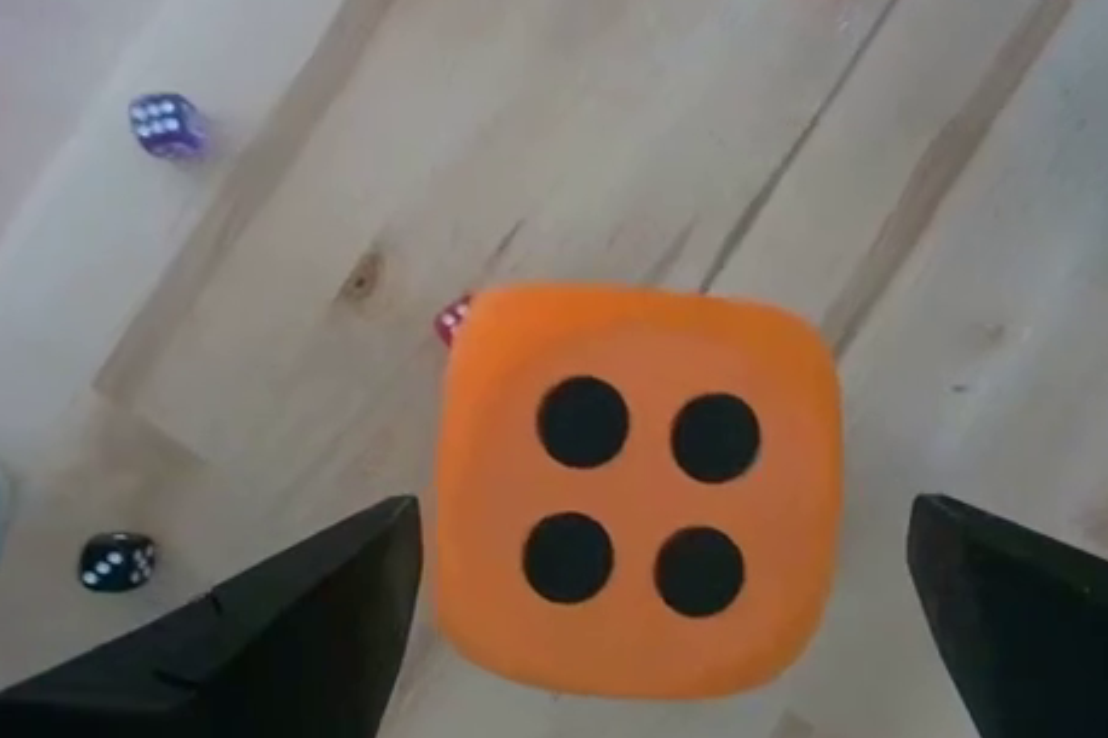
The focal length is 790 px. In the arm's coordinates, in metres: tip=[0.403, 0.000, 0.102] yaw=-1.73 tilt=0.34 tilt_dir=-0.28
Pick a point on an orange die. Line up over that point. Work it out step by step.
Orange die: at (637, 451)
Where the gripper would land: (646, 487)
Offset right in the image ≈ -0.001 m
Offset up in the image ≈ 0.007 m
Image right, in the arm's axes = (cos(yaw), sin(yaw)) = (cos(-1.73), sin(-1.73)) = (-0.159, -0.987)
Image up, in the arm's axes = (-sin(yaw), cos(yaw)) = (0.987, -0.159)
Move = offset right * image right + offset up * image up = -0.001 * (-0.159, -0.987) + 0.007 * (0.987, -0.159) = (0.007, 0.000) m
Target = tip + move = (0.403, 0.000) + (0.007, 0.000) = (0.410, 0.000) m
Distance to move = sqrt(0.007^2 + 0.000^2) = 0.007 m
Lined up before the move (within 0.02 m)? 0.007 < 0.02, so yes
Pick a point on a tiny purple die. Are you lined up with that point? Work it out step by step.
Tiny purple die: at (165, 117)
Where the gripper would land: (646, 487)
Offset right in the image ≈ -0.121 m
Offset up in the image ≈ 0.090 m
Image right, in the arm's axes = (cos(yaw), sin(yaw)) = (cos(-1.73), sin(-1.73)) = (-0.159, -0.987)
Image up, in the arm's axes = (-sin(yaw), cos(yaw)) = (0.987, -0.159)
Move = offset right * image right + offset up * image up = -0.121 * (-0.159, -0.987) + 0.090 * (0.987, -0.159) = (0.108, 0.105) m
Target = tip + move = (0.403, 0.000) + (0.108, 0.105) = (0.511, 0.105) m
Distance to move = sqrt(0.108^2 + 0.105^2) = 0.151 m
Lined up (within 0.02 m)? 0.151 >= 0.02, so no
